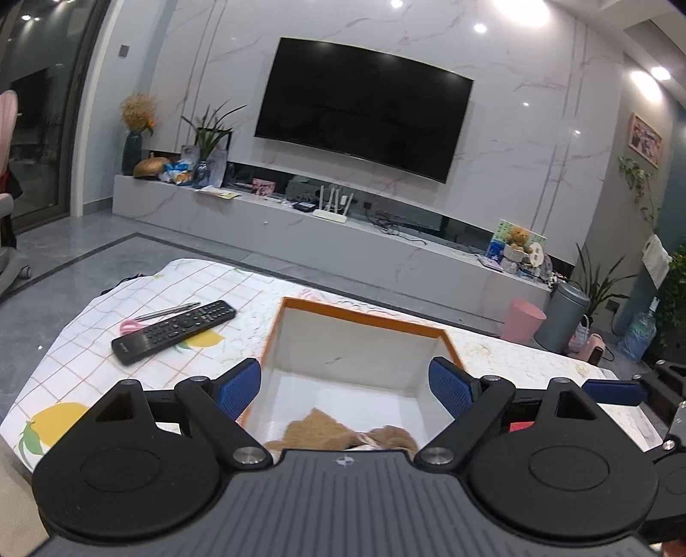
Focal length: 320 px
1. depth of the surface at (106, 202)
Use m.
1.94 m
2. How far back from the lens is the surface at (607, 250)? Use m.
1.82 m
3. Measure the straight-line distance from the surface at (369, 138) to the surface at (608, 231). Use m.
1.88 m
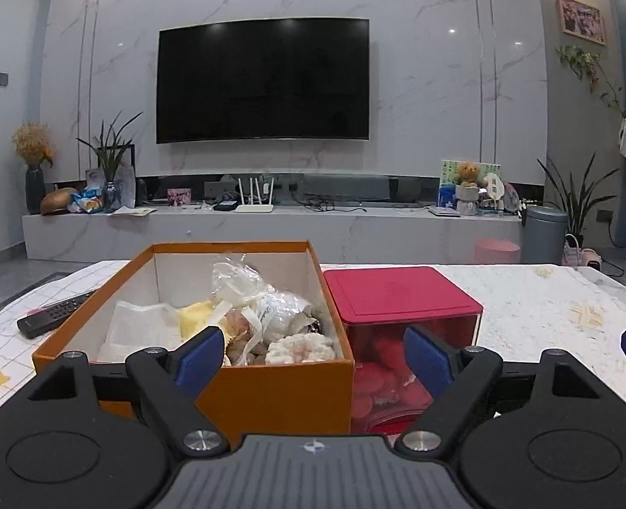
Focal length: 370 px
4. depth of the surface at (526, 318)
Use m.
0.50 m
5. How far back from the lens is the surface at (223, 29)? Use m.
1.75 m
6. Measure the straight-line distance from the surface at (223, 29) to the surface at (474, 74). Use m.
1.45 m
